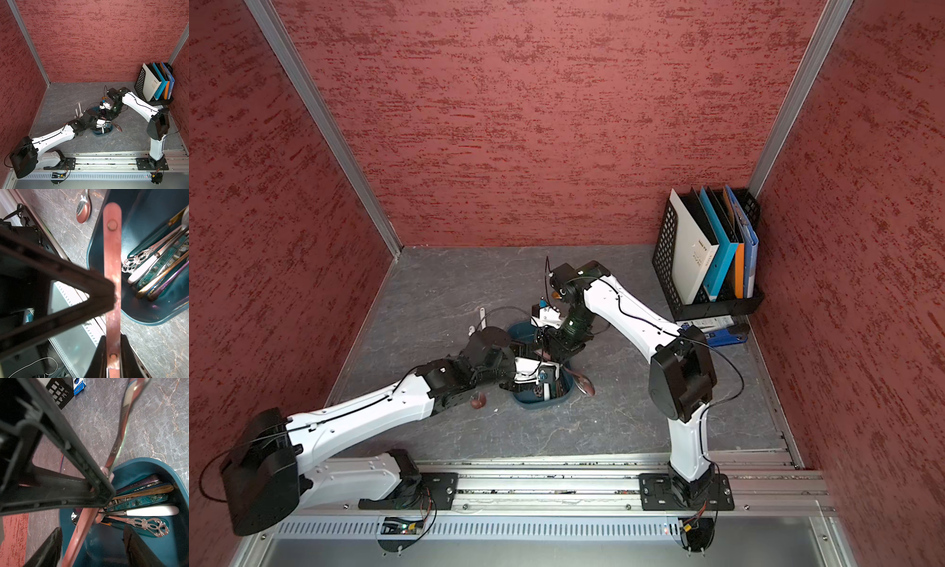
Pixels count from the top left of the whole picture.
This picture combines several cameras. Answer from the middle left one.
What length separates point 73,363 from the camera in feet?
2.039

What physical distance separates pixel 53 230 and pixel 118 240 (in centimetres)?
33.1

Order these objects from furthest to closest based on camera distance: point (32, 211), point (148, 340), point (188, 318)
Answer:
1. point (32, 211)
2. point (148, 340)
3. point (188, 318)

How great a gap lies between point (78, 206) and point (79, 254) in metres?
0.103

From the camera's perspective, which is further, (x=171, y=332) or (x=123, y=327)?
(x=123, y=327)

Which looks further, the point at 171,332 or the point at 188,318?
the point at 171,332

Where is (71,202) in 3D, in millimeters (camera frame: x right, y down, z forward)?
(-53, -180, 262)

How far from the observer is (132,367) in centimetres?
6.1

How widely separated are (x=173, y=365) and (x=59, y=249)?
0.425 meters

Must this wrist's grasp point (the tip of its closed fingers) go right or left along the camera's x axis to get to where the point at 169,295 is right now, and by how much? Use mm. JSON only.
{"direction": "right", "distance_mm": 114}

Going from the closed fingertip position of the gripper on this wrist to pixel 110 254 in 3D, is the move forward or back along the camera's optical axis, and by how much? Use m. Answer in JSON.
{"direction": "back", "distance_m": 0.025}

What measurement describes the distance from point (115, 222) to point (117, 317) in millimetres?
60

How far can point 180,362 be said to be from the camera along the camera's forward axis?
0.691 feet

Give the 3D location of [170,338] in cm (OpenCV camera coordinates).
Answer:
(16.6, 11.3, 20.8)

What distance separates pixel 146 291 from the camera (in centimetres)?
19.0

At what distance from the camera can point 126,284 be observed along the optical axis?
0.220 metres

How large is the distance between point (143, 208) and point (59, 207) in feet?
0.738

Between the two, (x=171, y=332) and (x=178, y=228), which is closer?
(x=178, y=228)

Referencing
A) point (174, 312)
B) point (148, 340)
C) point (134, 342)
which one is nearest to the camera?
point (174, 312)

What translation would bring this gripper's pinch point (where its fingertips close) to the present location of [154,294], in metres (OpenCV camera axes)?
(0.096, -0.030, 0.089)

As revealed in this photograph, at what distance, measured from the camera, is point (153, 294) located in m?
0.184

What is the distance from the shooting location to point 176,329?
7.56 inches

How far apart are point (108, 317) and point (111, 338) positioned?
0.016 m

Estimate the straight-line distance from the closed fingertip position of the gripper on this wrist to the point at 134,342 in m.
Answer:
0.232

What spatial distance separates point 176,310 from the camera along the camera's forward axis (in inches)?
4.77

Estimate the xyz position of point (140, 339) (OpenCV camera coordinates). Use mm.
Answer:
(122, 137, 264)

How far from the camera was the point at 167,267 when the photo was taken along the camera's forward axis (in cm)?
15.4
